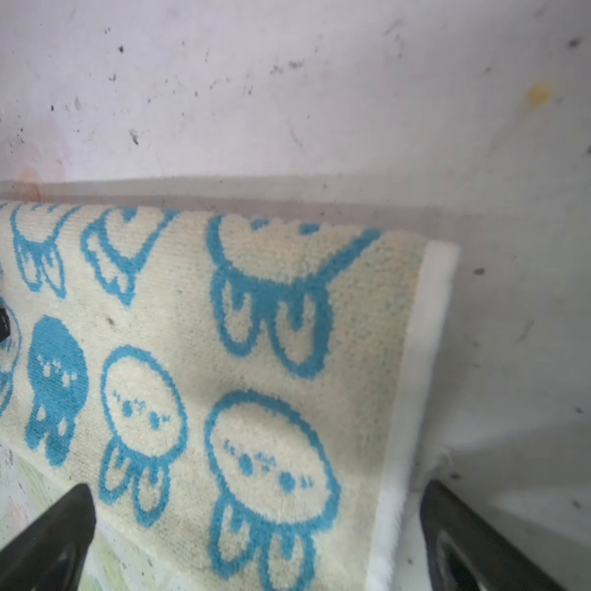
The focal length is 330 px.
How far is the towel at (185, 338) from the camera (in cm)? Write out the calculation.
Real size ≈ 12.5 cm
Edges: (164, 561), (198, 212)
Apparent size = √((198 - 164)² + (561 - 212)²) = 351 px
Depth = focal length × real size / apparent size = 330 × 12.5 / 351 = 11.8 cm
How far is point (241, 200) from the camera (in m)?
0.110
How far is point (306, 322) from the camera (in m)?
0.092
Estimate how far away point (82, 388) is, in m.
0.152
